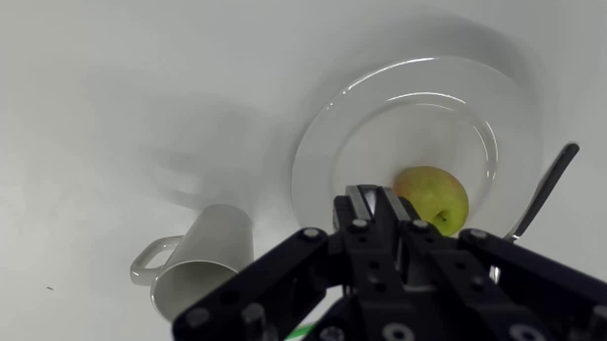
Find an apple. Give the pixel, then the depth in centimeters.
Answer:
(432, 190), 30.1 centimeters

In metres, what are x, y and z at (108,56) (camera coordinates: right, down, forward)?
(-0.175, -0.103, 0.303)

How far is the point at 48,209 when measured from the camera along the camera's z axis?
14.42 inches

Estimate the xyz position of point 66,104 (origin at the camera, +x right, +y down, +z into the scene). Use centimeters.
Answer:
(-22.3, -6.3, 32.0)

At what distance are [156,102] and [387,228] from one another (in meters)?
0.27

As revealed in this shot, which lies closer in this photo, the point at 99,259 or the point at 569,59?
the point at 569,59

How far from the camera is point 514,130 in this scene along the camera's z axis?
336mm

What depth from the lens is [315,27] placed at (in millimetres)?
301

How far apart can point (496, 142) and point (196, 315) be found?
349 millimetres

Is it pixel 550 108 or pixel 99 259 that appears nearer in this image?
pixel 550 108

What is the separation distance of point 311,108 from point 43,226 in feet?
1.06

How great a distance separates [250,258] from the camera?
320 millimetres

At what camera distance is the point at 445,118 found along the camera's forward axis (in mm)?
334

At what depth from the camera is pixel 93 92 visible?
1.036 ft

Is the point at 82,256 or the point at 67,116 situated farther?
the point at 82,256

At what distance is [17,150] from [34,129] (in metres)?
0.03

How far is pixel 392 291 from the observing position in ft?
0.28

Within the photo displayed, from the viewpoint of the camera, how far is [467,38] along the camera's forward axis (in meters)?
0.31
